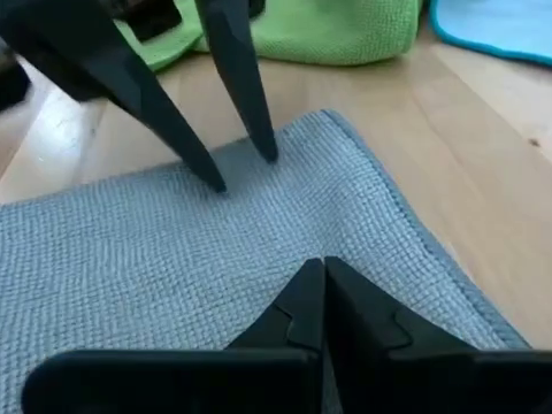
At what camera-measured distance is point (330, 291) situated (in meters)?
0.09

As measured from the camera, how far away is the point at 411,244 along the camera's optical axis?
11.3 cm

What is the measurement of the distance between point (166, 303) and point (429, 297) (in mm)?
78

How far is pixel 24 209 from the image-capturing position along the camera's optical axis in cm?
15.2

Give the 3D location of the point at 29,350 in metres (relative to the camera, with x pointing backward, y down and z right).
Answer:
(-0.112, 0.043, -0.074)

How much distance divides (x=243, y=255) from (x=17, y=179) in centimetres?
13.8

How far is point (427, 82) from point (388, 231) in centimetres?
9.8

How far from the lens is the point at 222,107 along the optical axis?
7.84 inches

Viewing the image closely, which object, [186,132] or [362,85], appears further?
[362,85]

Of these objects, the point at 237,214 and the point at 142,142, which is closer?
the point at 237,214

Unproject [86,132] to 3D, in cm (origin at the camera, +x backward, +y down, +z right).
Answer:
(-20.8, -4.1, -10.5)

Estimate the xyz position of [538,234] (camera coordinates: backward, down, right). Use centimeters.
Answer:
(-11.2, 0.8, 8.1)

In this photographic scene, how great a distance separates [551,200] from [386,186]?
0.05 metres

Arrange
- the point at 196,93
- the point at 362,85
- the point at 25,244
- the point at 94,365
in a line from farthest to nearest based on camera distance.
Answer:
the point at 196,93
the point at 362,85
the point at 25,244
the point at 94,365

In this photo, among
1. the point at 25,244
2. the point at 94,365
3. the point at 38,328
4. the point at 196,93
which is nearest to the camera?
the point at 94,365

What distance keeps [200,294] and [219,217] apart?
0.103 ft

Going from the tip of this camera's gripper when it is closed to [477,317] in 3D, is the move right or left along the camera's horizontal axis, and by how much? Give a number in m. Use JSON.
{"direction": "right", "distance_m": 0.039}

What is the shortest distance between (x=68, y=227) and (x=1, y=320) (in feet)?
0.13

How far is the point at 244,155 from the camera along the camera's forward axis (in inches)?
6.20

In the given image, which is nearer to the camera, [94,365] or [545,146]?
[94,365]

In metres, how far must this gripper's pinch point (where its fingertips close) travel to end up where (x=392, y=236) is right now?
0.03

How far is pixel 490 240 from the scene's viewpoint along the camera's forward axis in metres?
0.11

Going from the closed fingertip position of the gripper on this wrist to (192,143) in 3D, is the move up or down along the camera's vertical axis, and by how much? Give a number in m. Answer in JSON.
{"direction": "up", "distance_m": 0.040}

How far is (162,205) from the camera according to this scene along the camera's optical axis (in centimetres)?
14.7

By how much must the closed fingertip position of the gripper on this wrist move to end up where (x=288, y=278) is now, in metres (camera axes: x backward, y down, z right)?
(-0.008, 0.004, -0.009)

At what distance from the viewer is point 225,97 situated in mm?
206

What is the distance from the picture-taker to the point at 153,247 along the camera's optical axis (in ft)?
0.44
